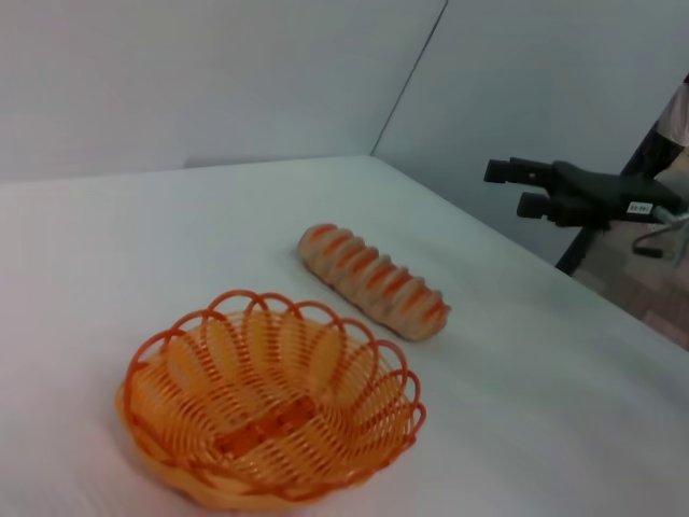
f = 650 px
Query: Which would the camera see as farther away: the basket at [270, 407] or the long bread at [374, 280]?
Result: Out of the basket at [270, 407] and the long bread at [374, 280], the one further from the camera is the long bread.
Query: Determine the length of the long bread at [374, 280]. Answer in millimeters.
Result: The estimate for the length of the long bread at [374, 280] is 139 millimeters.
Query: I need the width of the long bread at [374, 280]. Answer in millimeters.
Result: The physical width of the long bread at [374, 280] comes out to 52 millimeters.
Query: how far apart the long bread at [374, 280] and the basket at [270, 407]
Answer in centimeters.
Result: Measured in 3D, the distance from the long bread at [374, 280] to the basket at [270, 407] is 18.3 centimeters.
